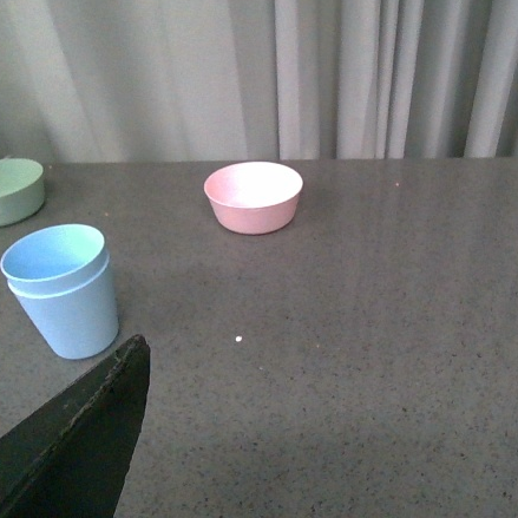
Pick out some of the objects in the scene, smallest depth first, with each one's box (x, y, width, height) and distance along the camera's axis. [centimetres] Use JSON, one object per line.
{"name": "light blue cup", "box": [0, 224, 118, 135], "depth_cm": 35.0}
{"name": "pink bowl", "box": [204, 162, 99, 73], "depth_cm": 63.1}

